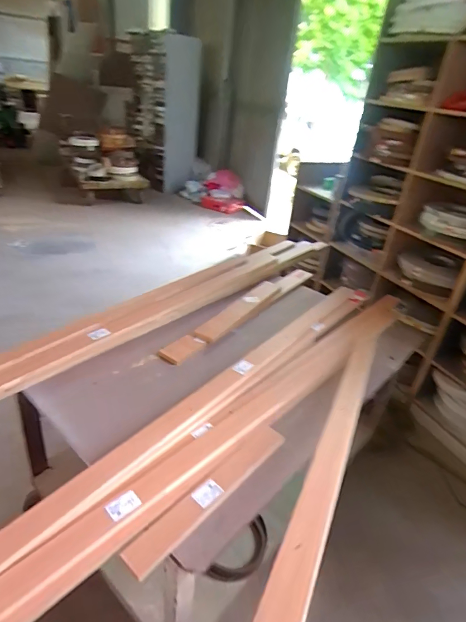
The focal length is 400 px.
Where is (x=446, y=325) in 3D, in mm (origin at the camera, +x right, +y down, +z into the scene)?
(1032, 69, 1914)

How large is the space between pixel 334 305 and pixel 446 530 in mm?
1024

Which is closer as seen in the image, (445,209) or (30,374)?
(30,374)

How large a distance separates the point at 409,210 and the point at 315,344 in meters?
1.213

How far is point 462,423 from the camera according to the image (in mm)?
1902

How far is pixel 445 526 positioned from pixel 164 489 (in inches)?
54.27

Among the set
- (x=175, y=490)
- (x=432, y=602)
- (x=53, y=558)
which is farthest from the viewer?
(x=432, y=602)

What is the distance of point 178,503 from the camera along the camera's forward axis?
2.692ft

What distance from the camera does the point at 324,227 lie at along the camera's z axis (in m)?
2.671

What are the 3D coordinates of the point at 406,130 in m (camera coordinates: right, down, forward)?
(0.859, -0.890, 1.964)

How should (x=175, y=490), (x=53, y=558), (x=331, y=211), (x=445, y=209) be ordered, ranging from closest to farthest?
(x=53, y=558)
(x=175, y=490)
(x=445, y=209)
(x=331, y=211)

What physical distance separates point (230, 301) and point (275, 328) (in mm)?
249

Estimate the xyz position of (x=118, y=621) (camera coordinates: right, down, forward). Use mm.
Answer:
(-363, 979, 1253)

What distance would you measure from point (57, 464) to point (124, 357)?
530 mm

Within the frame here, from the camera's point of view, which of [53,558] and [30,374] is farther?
[30,374]

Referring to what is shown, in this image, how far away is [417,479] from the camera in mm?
1827

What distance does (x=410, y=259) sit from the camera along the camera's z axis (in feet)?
7.119

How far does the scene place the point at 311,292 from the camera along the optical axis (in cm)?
171.6

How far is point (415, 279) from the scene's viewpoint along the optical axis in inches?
78.32

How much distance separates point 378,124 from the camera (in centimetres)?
203.1

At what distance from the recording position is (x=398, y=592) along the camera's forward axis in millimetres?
1495

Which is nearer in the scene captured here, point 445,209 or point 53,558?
point 53,558

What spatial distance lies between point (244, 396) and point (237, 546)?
0.482 metres
